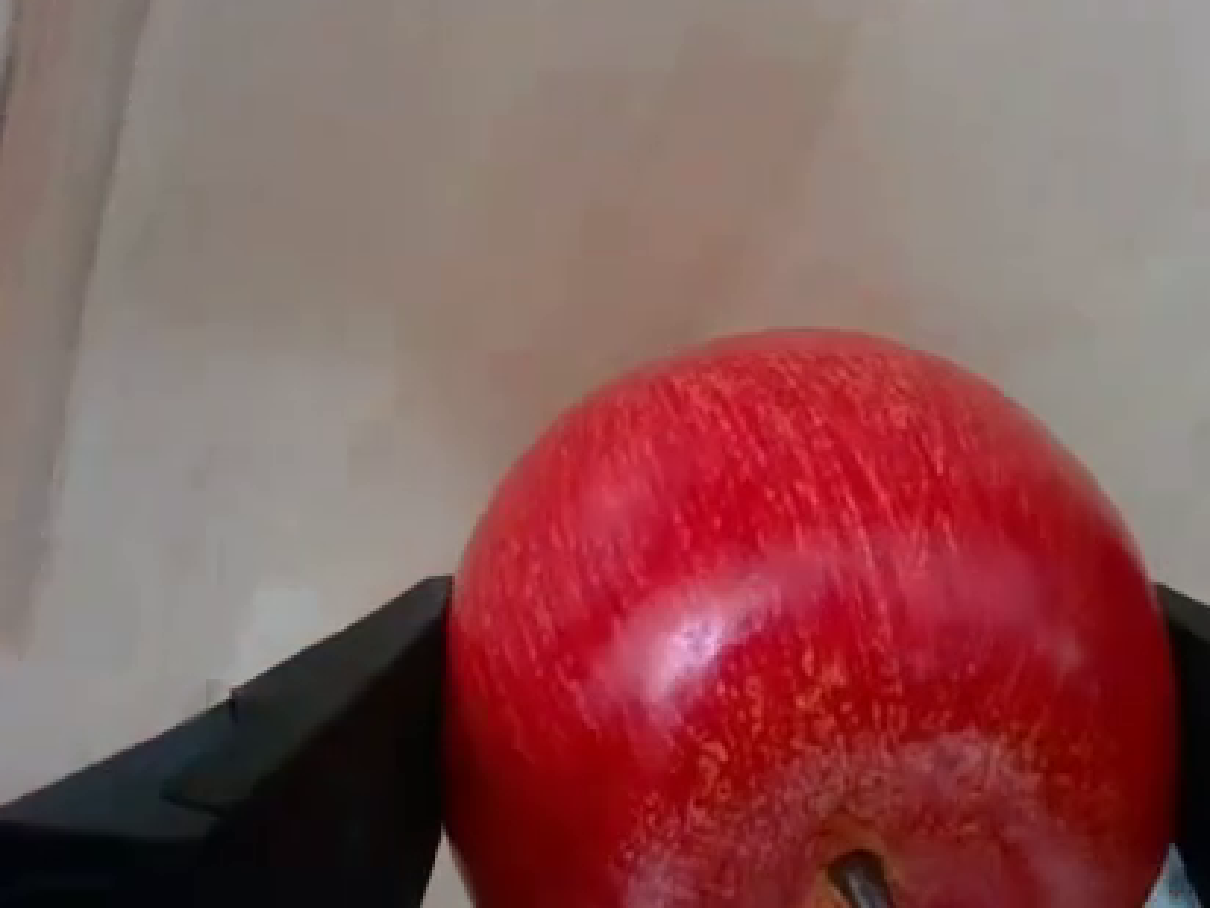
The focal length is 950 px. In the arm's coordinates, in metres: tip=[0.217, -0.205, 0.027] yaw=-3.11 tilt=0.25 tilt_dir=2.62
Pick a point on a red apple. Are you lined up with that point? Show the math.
Red apple: pixel (812, 665)
Where the gripper would land: (816, 629)
Error right in the picture: about -0.008 m
Error up in the picture: about 0.018 m (measured in the arm's xy plane; from this camera angle, the point appears below the landing spot)
Picture right, in the arm's axes = (cos(yaw), sin(yaw)) = (cos(-3.11), sin(-3.11)) = (-1.000, -0.032)
Picture up, in the arm's axes = (-sin(yaw), cos(yaw)) = (0.032, -1.000)
Move = error right * picture right + error up * picture up = -0.008 * (-1.000, -0.032) + 0.018 * (0.032, -1.000) = (0.009, -0.018) m
Goal = tip + move = (0.217, -0.205) + (0.009, -0.018) = (0.226, -0.223) m
Distance to move = sqrt(0.009^2 + (-0.018)^2) = 0.02012 m
Lined up (within 0.02 m)? 0.02012 >= 0.02, so no
